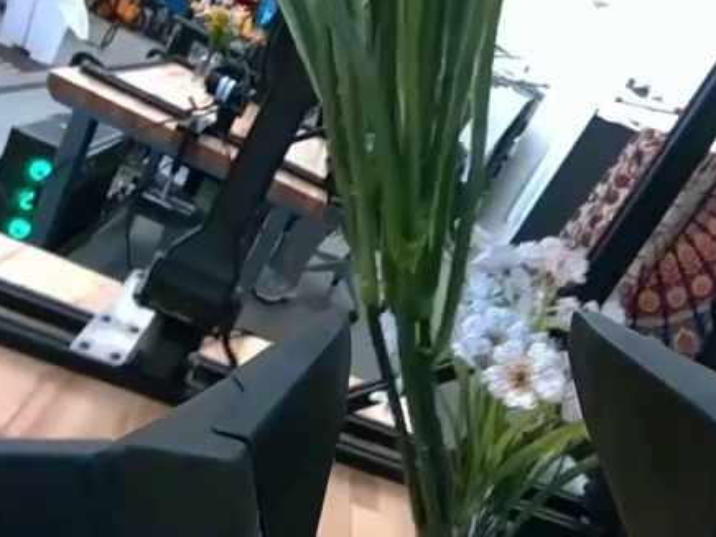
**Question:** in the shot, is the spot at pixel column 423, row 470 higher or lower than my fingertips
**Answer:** Lower

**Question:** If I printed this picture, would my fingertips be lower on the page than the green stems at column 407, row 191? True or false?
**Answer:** True

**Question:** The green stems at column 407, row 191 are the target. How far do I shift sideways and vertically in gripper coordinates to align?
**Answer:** 1.2 centimeters to the left and 2.8 centimeters up

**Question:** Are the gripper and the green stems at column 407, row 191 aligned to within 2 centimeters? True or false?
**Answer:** False

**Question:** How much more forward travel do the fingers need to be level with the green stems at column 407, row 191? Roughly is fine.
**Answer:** 1 centimeter

